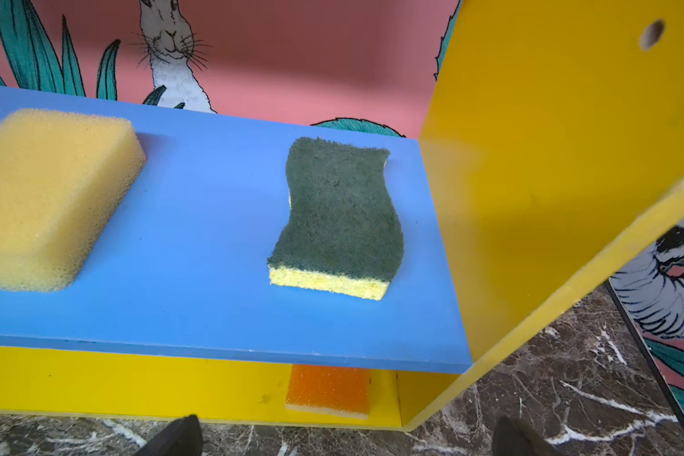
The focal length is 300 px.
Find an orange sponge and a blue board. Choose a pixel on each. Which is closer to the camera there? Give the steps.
Orange sponge: pixel (331, 391), depth ≈ 25.1 cm
Blue board: pixel (172, 291), depth ≈ 15.9 cm
Compare the depths: 15.9 < 25.1
Closer: blue board
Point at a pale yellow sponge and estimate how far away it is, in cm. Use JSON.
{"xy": [16, 208], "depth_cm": 14.5}
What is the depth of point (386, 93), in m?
0.428
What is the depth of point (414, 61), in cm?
39.8
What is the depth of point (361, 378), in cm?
26.0
